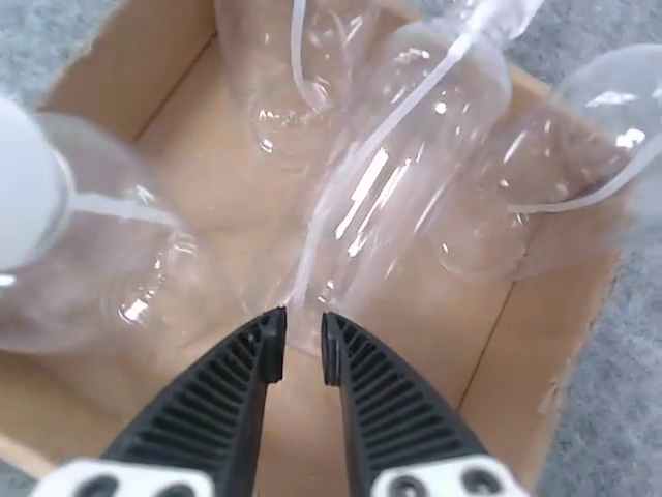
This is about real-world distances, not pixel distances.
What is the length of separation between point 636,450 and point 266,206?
0.538 feet

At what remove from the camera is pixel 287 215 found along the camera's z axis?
18.7 centimetres

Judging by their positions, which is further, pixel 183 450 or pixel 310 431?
pixel 310 431

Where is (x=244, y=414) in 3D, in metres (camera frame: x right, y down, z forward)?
(-0.019, 0.033, 0.094)

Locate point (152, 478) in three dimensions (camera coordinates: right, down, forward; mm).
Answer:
(-29, 36, 73)

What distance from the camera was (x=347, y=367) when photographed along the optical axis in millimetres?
108

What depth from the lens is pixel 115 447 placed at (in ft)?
0.267

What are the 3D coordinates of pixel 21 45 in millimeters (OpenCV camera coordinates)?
(-122, -78, 177)

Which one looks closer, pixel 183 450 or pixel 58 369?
pixel 183 450

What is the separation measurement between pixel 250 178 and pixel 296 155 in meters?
0.021

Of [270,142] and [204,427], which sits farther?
[270,142]

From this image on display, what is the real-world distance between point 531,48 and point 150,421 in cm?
21.0

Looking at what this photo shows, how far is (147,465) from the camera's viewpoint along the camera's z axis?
3.07 inches

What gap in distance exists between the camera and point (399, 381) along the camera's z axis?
102 mm

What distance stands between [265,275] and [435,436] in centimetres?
10.6

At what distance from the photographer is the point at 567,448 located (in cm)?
16.3

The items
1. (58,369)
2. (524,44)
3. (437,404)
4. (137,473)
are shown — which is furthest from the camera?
(524,44)

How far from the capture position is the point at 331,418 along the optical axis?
0.168 metres

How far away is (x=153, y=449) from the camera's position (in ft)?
0.270

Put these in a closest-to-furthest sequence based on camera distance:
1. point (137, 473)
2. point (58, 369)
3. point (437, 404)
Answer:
point (137, 473)
point (437, 404)
point (58, 369)

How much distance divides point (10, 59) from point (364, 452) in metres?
0.192

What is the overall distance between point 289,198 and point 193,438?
0.117 metres

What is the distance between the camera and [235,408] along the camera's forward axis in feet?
0.312
